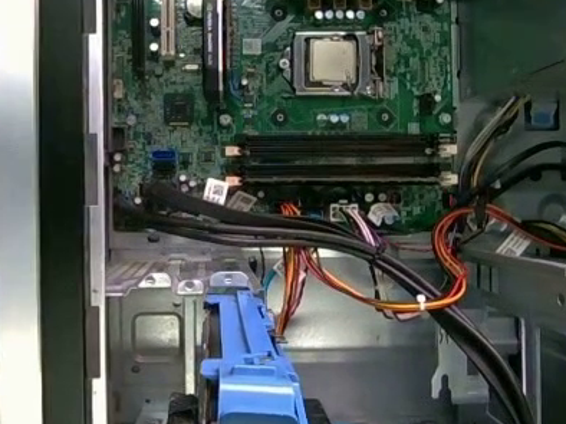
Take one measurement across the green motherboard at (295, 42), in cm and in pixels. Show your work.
Physical size: about 24.2 cm
Opposite edges: (111, 47), (450, 39)
Size in the image = sqrt((450 - 111)^2 + (47 - 39)^2) = 339 px
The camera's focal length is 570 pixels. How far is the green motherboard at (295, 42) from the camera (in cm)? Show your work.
Depth = focal length * physical size / size in the image = 570 * 24.2 / 339 = 40.7 cm
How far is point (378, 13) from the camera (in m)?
0.404
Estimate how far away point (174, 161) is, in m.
0.394
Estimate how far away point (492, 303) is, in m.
0.354
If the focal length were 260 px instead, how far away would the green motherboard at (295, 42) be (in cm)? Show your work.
Depth = focal length * physical size / size in the image = 260 * 24.2 / 339 = 18.6 cm
